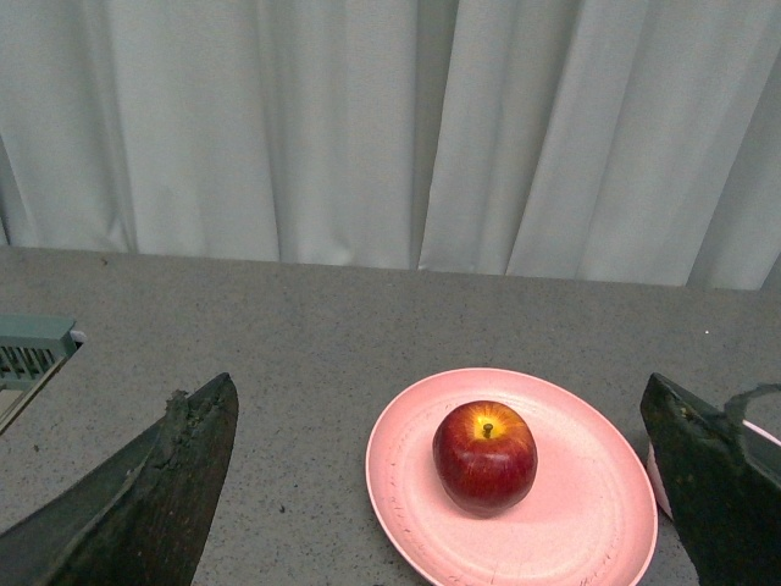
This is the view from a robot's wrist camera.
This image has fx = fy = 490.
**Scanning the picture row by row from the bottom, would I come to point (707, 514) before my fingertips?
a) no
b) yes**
b)

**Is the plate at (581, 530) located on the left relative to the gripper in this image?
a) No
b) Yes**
a)

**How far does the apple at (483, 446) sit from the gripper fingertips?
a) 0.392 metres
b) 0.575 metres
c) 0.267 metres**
c)

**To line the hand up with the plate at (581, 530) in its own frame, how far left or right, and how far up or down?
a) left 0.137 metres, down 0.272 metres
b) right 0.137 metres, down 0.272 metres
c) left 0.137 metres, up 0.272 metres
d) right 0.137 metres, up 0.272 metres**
b)

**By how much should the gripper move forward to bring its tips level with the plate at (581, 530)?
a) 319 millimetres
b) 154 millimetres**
b)

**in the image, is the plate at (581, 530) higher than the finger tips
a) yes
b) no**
b)

